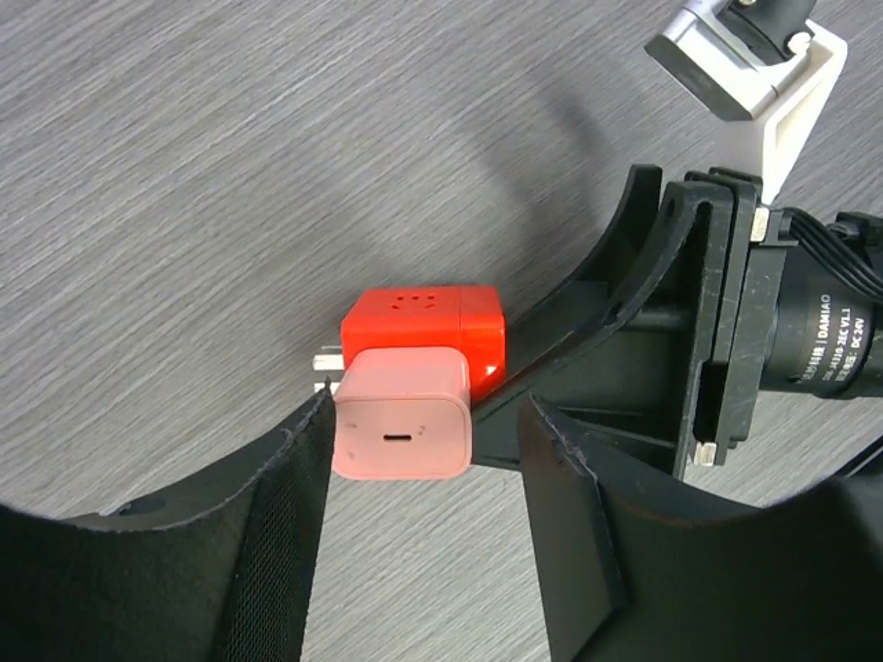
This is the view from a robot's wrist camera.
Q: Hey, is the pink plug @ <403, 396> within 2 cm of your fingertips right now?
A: Yes.
